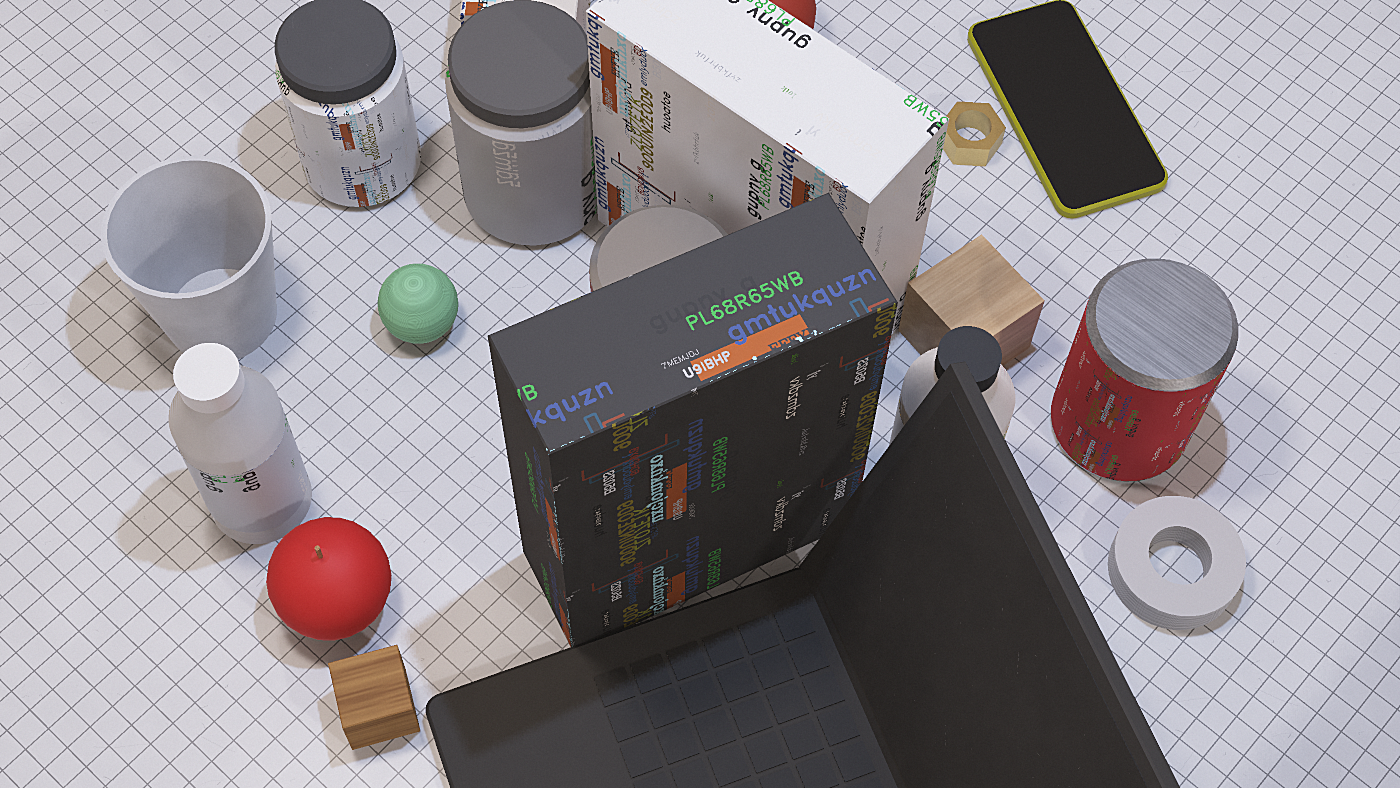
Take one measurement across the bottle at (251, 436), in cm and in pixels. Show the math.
Physical size ~ 5.1 cm
Edges: (185, 462), (287, 423)
Size in the image = sqrt((287 - 185)**2 + (462 - 423)**2) = 109 px
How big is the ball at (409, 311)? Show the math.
Physical size ~ 4.2 cm
Edges: (389, 331), (446, 275)
Size in the image = sqrt((446 - 389)**2 + (331 - 275)**2) = 80 px
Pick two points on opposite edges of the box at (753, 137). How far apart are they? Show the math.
Physical size ~ 18.1 cm
Edges: (590, 76), (930, 204)
Size in the image = sqrt((930 - 590)**2 + (204 - 76)**2) = 363 px
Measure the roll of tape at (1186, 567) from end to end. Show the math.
Physical size ~ 6.5 cm
Edges: (1117, 533), (1236, 592)
Size in the image = sqrt((1236 - 1117)**2 + (592 - 533)**2) = 133 px
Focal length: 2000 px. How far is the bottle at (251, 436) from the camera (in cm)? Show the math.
Depth = focal length * physical size / size in the image = 2000 * 5.1 / 109 = 93.6 cm
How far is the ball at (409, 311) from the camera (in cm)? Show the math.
Depth = focal length * physical size / size in the image = 2000 * 4.2 / 80 = 105.0 cm
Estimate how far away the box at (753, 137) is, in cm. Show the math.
Depth = focal length * physical size / size in the image = 2000 * 18.1 / 363 = 99.7 cm
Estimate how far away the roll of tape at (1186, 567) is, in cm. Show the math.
Depth = focal length * physical size / size in the image = 2000 * 6.5 / 133 = 97.7 cm
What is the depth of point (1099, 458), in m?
1.030
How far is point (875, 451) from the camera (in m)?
1.056
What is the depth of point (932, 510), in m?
0.897
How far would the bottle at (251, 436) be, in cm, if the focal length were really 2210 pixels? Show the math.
Depth = focal length * physical size / size in the image = 2210 * 5.1 / 109 = 103.4 cm
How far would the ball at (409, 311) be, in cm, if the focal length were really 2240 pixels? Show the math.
Depth = focal length * physical size / size in the image = 2240 * 4.2 / 80 = 117.6 cm
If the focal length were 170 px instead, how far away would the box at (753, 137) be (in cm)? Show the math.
Depth = focal length * physical size / size in the image = 170 * 18.1 / 363 = 8.5 cm
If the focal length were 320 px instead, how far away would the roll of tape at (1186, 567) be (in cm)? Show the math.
Depth = focal length * physical size / size in the image = 320 * 6.5 / 133 = 15.6 cm
